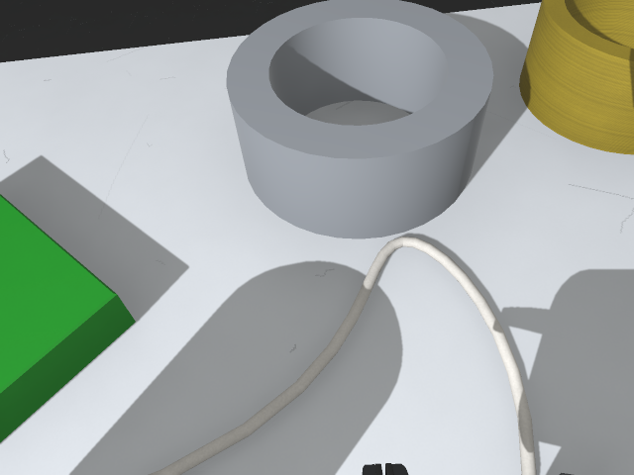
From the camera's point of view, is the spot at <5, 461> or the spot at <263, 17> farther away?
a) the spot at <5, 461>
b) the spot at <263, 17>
b
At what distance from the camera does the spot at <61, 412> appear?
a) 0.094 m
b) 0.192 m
b
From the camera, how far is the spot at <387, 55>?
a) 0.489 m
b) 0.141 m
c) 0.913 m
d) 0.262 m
d
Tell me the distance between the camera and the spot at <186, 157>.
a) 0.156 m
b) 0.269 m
b
